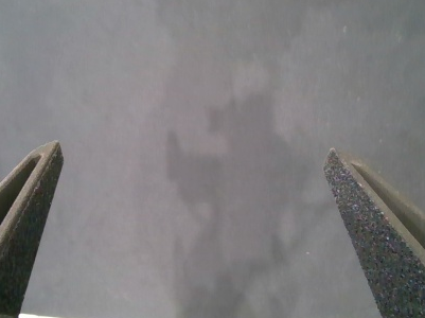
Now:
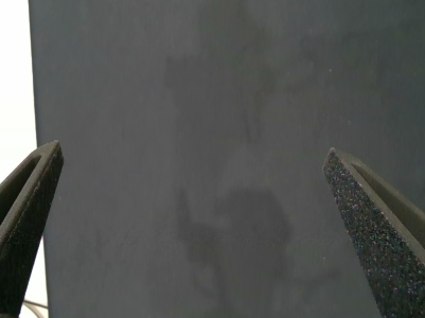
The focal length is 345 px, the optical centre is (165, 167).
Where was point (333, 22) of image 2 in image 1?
out of view
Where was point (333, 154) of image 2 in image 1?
on the gripper
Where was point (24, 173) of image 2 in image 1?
on the gripper
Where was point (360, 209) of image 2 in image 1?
on the gripper
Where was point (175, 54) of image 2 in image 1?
out of view
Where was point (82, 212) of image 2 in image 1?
hidden
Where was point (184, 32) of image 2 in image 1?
out of view
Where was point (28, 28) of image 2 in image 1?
out of view
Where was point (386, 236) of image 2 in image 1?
on the gripper
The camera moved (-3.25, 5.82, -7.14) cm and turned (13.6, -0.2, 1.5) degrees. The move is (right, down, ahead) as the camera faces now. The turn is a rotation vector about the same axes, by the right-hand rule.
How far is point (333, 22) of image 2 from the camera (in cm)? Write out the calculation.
In image 1: out of view, so can't triangulate
Estimated depth ~ 39.2 cm
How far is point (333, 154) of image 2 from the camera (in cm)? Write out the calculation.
In image 1: it moves with the camera, so can't triangulate
Estimated depth ~ 12.3 cm
